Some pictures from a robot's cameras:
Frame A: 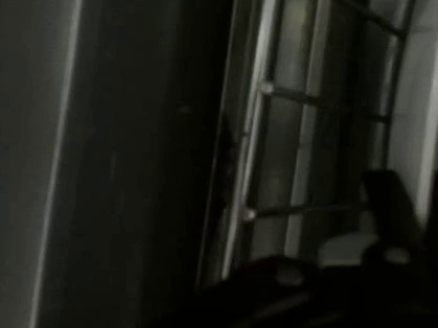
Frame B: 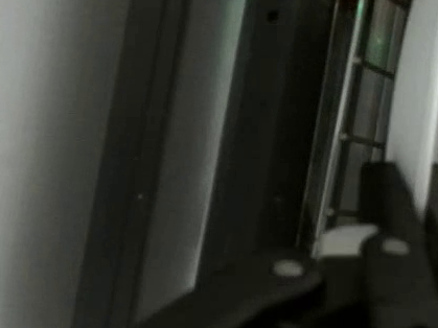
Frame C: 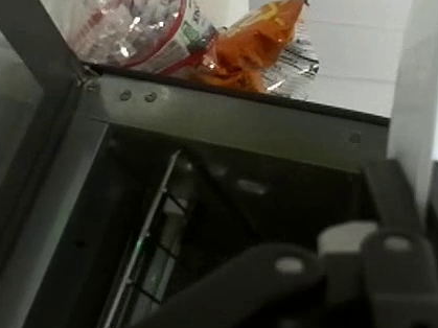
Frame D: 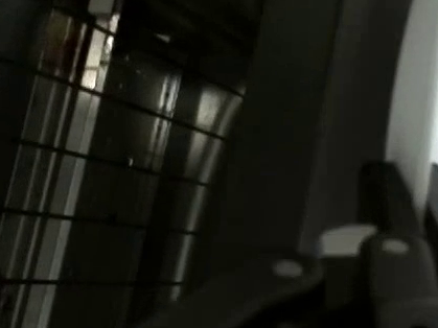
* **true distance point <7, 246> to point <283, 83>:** 19.0 centimetres.
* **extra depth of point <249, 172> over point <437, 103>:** 4.3 centimetres.
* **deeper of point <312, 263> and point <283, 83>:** Point <283, 83>.
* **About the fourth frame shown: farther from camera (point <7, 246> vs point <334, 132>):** Point <7, 246>.
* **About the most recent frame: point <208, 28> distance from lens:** 36.0 centimetres.
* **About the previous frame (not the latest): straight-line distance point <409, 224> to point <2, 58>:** 25.2 centimetres.
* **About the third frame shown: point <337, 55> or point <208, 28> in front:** Point <208, 28>.
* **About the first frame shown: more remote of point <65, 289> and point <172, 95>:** Point <172, 95>.
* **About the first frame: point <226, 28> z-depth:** 24.3 centimetres.
